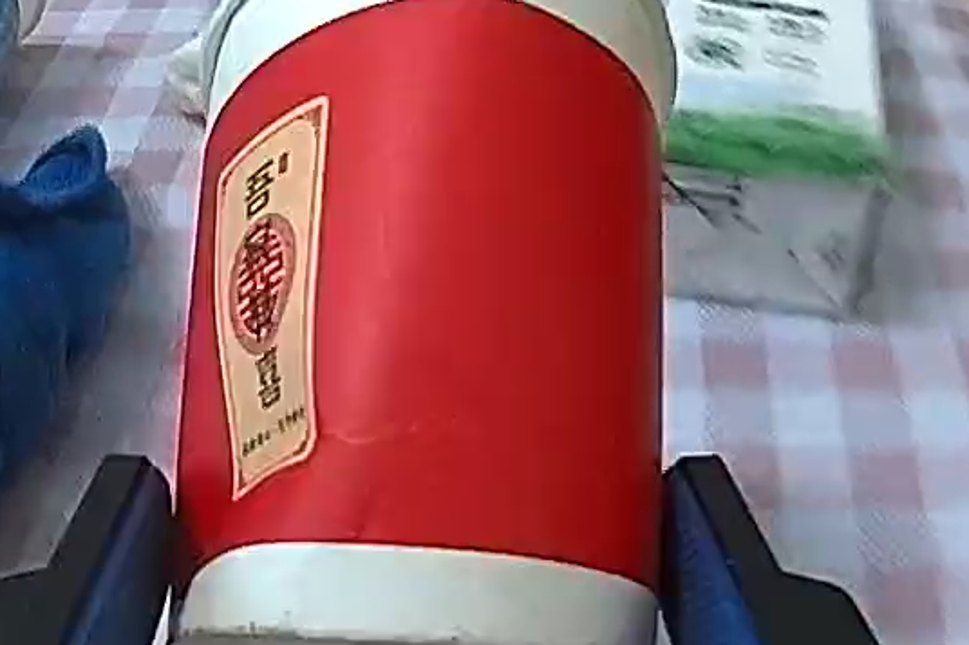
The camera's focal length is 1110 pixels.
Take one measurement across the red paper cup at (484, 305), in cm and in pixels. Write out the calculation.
Real size ≈ 4.6 cm
Opposite edges: (195, 290), (660, 315)
Size in the image = sqrt((660 - 195)^2 + (315 - 290)^2) = 466 px
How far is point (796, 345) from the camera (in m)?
0.224
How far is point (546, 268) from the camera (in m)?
0.100
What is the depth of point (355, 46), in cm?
11.1
